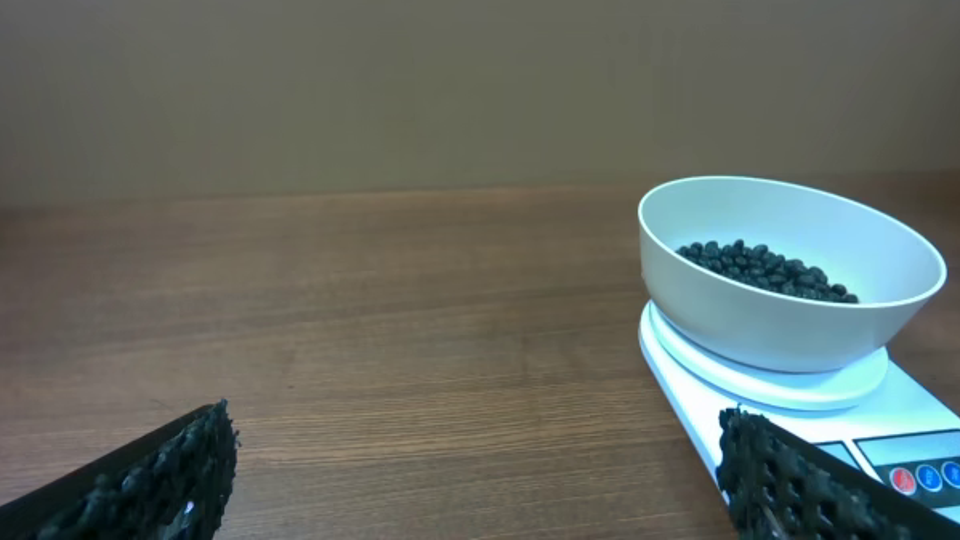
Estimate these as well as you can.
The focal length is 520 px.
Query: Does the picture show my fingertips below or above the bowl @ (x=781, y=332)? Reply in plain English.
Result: In the picture, the fingertips are below the bowl @ (x=781, y=332).
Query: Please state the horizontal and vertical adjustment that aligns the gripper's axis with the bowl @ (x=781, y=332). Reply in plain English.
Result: To center the bowl @ (x=781, y=332) on the tool axis, the gripper moves 15.1 centimetres right and 8.2 centimetres down.
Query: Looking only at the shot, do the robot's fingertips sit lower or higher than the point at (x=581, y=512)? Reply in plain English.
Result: The robot's fingertips are higher in the shot.
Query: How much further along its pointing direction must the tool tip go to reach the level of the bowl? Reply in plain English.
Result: 15.1 centimetres.
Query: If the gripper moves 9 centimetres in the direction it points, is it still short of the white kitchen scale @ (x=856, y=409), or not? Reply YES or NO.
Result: YES
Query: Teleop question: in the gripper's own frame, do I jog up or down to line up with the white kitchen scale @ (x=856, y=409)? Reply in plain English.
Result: For pointing at the white kitchen scale @ (x=856, y=409), the required vertical shift in the gripper's frame is down.
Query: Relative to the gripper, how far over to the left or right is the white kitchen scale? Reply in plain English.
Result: 20.9 centimetres right to line up with the white kitchen scale.
